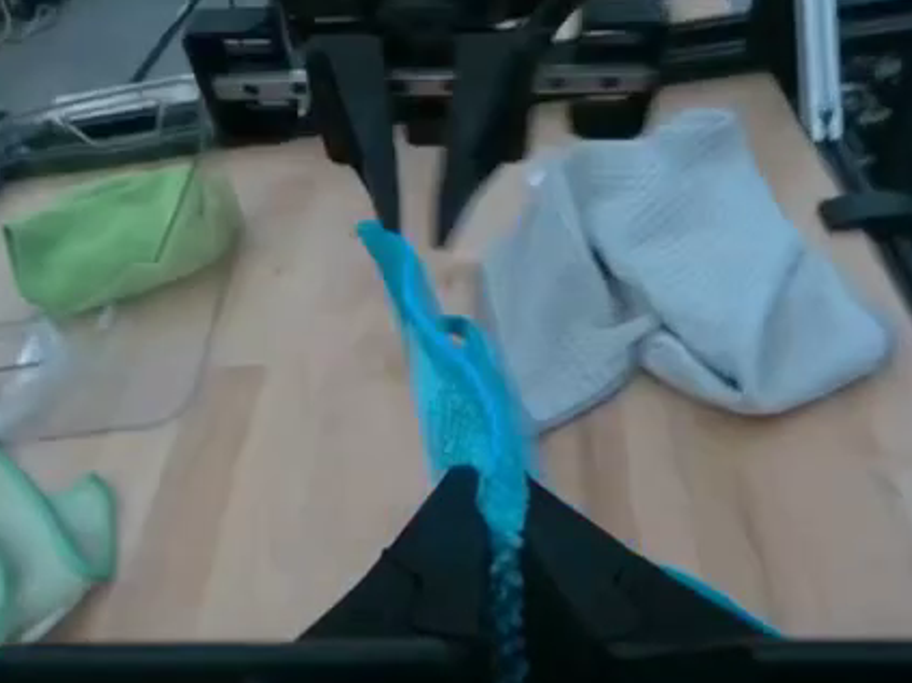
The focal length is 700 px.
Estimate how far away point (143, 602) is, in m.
0.341
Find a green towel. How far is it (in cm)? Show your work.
Position in the image: (139, 227)
Opposite edges: (14, 270), (236, 199)
Span in pixels = √((236 - 14)² + (270 - 199)²) = 233 px
Real span ≈ 16.5 cm
Depth = focal length · real span / span in pixels = 700 · 16.5 / 233 = 49.6 cm
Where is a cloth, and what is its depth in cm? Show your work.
Position in the image: (656, 270)
Opposite edges: (502, 349), (796, 231)
Span in pixels = √((796 - 502)² + (349 - 231)²) = 317 px
Real span ≈ 18.1 cm
Depth = focal length · real span / span in pixels = 700 · 18.1 / 317 = 40.0 cm
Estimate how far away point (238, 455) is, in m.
0.392
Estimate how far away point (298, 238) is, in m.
0.523
